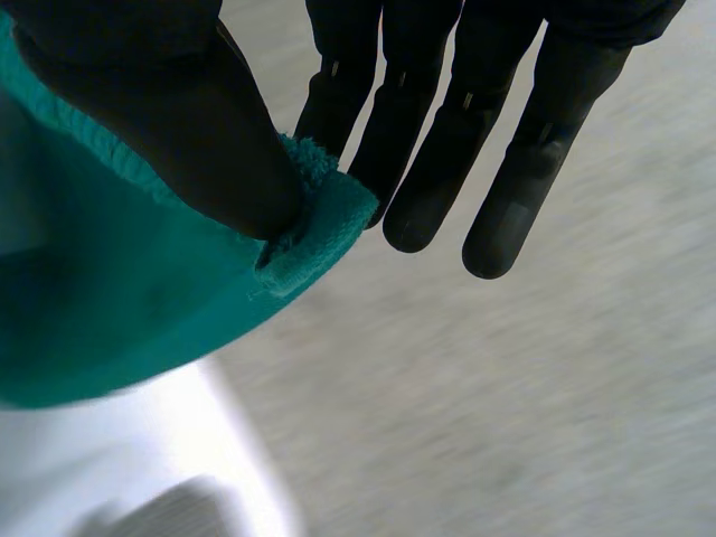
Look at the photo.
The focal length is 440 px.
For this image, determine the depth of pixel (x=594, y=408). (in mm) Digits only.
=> 546
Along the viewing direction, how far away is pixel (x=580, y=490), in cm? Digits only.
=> 55.2
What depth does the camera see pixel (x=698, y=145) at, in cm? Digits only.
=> 52.5
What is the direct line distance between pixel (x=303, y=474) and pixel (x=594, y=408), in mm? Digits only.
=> 378
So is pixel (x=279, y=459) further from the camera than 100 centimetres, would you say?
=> No
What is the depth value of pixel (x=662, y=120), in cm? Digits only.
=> 52.6
